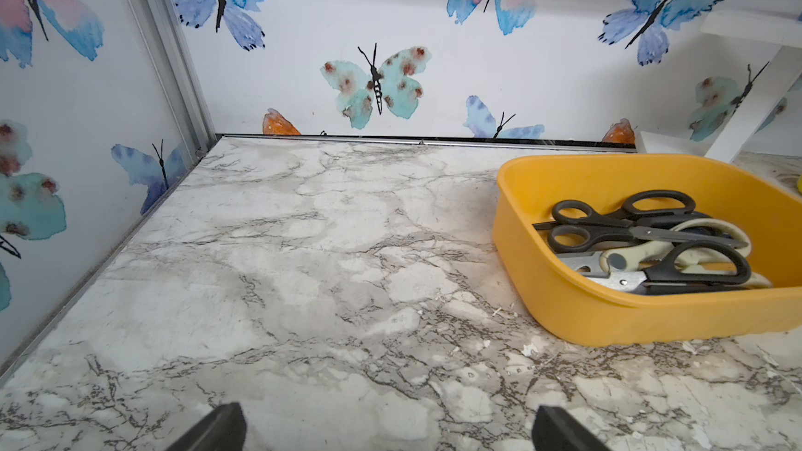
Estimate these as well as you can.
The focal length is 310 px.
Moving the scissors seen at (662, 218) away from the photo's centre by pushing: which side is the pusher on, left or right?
left
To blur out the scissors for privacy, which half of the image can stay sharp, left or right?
left
